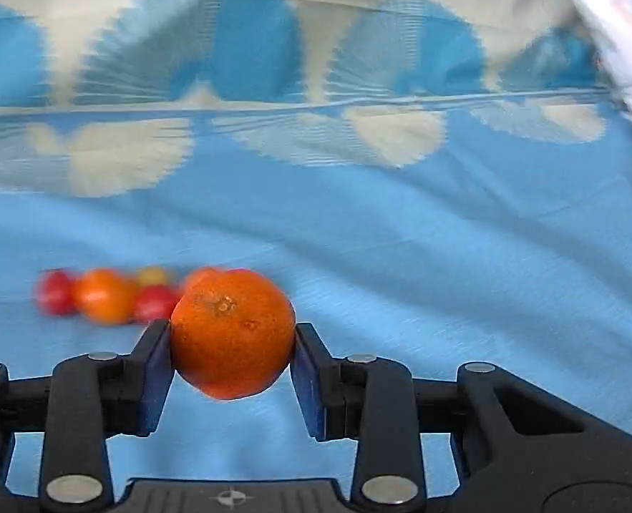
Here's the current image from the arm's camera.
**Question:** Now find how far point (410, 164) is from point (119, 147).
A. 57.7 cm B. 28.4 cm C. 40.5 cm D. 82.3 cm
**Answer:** B

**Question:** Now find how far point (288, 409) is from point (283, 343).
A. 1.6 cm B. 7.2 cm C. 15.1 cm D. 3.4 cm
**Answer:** C

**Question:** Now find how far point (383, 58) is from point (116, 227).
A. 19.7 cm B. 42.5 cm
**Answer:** B

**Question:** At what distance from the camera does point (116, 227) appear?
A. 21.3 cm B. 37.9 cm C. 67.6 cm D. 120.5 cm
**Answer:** B

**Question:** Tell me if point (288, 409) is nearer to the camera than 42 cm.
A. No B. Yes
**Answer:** B

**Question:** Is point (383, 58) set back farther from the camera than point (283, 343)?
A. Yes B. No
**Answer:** A

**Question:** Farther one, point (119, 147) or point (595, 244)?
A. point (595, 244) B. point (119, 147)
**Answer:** B

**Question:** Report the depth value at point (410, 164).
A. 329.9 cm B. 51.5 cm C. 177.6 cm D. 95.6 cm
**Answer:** B

